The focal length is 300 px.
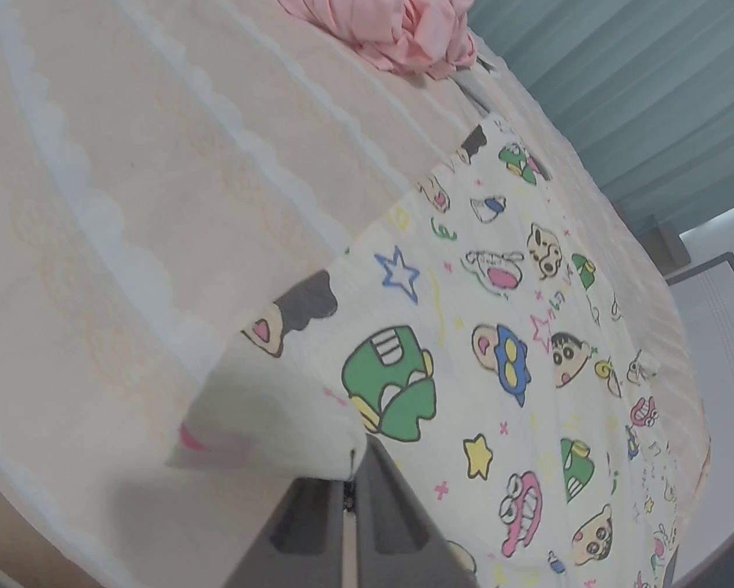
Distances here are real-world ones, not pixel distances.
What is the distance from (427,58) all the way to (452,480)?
1.087 ft

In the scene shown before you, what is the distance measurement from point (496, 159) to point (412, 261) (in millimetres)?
178

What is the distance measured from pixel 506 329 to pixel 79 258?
200 mm

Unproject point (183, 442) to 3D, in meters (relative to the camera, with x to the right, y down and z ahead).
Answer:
(-0.056, 0.046, 0.077)

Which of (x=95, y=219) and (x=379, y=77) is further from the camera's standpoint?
(x=379, y=77)

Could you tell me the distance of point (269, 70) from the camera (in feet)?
0.507

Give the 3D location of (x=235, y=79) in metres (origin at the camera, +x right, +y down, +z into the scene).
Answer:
(-0.073, -0.121, 0.136)

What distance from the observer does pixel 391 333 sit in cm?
11.9

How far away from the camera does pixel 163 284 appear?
87mm

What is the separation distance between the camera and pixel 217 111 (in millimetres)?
122

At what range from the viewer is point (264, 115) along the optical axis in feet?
0.455

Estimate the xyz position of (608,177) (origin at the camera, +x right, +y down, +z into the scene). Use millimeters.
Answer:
(1232, -571, 1220)

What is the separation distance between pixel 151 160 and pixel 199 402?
94 millimetres

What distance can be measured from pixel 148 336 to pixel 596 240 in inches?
28.73

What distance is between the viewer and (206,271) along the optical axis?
0.097m

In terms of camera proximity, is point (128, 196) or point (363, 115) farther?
point (363, 115)

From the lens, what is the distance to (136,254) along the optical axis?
0.084m

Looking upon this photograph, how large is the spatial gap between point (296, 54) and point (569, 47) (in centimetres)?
148.9

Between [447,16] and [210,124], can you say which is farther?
[447,16]

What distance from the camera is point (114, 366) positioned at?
0.072 metres

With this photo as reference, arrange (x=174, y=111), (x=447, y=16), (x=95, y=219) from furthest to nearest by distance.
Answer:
(x=447, y=16) > (x=174, y=111) > (x=95, y=219)

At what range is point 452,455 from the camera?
0.375 ft

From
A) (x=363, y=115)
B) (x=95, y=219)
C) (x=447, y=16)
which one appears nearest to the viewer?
(x=95, y=219)
